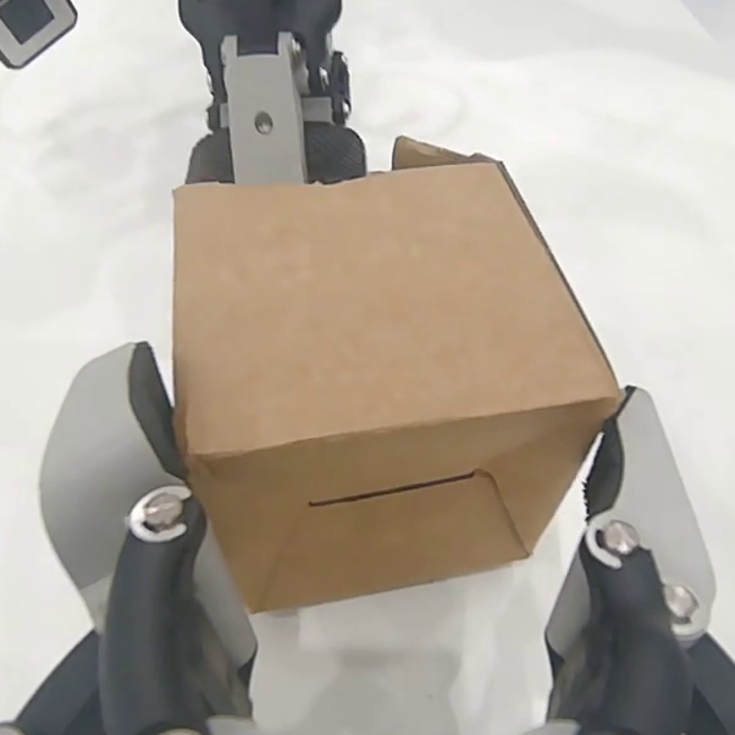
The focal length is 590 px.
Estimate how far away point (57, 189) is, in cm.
25.4
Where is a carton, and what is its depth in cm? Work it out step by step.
Position in the image: (357, 310)
Opposite edges: (174, 415), (589, 322)
Apparent span = √((589 − 174)² + (415 − 322)²) = 425 px
Actual span ≈ 7.9 cm
Depth = focal length × actual span ÷ apparent span = 590 × 7.9 ÷ 425 = 11.0 cm
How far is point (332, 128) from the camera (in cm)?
19.8
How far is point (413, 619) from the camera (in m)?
0.163
